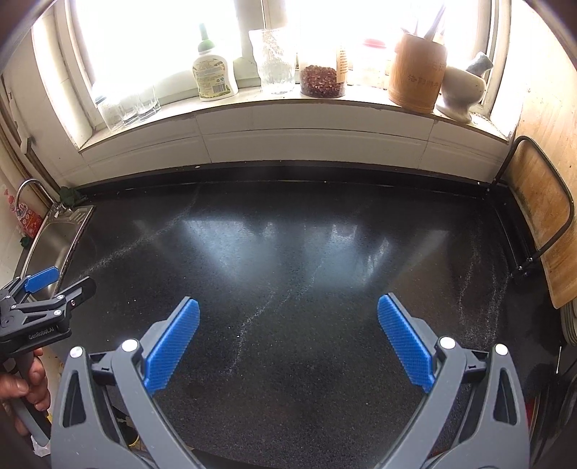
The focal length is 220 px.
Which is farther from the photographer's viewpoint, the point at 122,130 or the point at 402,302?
the point at 122,130

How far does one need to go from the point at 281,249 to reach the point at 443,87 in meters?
0.423

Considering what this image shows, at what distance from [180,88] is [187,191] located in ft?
0.807

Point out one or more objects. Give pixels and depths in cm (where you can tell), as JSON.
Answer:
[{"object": "bamboo holder", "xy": [417, 75], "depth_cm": 23.4}, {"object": "mortar", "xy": [461, 90]}, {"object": "soap bottle", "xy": [212, 75], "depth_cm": 30.3}, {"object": "cutting board", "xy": [541, 223]}]

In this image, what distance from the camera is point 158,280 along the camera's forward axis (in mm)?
343

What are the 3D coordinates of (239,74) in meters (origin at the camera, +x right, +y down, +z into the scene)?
(-0.100, -0.320, 0.341)

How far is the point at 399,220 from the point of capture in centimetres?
37.9

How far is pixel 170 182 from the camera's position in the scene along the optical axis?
1.565ft

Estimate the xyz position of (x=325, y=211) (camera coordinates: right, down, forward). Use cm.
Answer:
(6.5, -4.6, 40.0)

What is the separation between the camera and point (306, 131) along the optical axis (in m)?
0.369

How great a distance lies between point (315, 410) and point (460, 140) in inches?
20.69

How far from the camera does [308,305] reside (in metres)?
0.308

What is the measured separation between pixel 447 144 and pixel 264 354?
19.36 inches

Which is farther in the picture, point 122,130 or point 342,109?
point 122,130

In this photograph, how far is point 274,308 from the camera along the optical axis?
0.309 metres

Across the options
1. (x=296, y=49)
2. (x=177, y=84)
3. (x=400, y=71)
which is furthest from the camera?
(x=177, y=84)

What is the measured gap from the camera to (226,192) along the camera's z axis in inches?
17.64

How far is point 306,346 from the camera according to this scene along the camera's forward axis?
10.87 inches
